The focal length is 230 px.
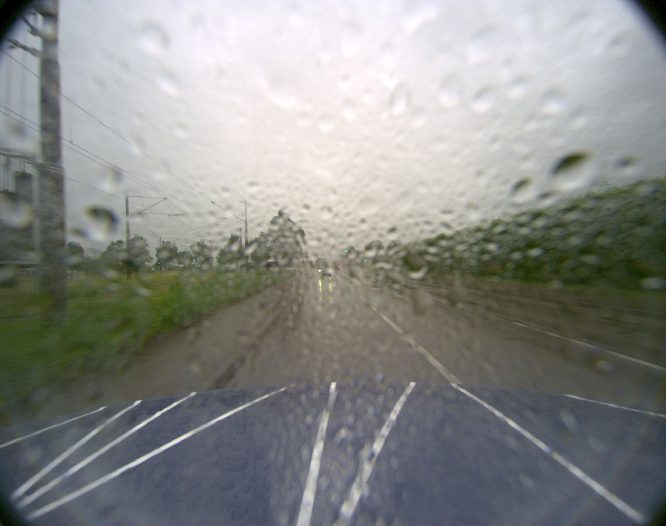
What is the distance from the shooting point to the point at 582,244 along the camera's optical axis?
9580 millimetres

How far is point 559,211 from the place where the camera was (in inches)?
427

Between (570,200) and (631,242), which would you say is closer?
(631,242)

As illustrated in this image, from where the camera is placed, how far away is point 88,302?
6.31 metres

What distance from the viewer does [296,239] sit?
23.5 metres

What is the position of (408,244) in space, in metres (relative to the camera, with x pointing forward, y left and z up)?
(30.46, -9.64, 2.74)

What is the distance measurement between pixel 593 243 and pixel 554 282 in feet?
8.81

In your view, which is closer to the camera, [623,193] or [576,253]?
[623,193]

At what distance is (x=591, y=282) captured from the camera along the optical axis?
9735 millimetres

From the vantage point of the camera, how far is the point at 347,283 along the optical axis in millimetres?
18622

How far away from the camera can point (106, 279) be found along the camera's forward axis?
649 inches

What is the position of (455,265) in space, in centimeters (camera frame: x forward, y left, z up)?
(1975, -1024, 3)

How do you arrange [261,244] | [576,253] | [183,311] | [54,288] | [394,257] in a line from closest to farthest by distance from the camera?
1. [54,288]
2. [183,311]
3. [576,253]
4. [394,257]
5. [261,244]

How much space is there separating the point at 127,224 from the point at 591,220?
1117 inches

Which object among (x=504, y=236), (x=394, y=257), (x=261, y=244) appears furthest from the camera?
(x=261, y=244)

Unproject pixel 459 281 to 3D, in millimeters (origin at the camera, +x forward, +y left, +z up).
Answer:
(16118, -8648, -1096)

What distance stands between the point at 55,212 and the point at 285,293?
904 cm

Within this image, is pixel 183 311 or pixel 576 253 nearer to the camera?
pixel 183 311

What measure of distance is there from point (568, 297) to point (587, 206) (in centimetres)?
386

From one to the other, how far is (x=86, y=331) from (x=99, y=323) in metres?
0.42

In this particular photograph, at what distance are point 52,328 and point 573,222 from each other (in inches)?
656

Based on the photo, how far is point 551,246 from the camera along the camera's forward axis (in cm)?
1079

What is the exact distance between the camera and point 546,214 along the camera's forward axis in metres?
11.4
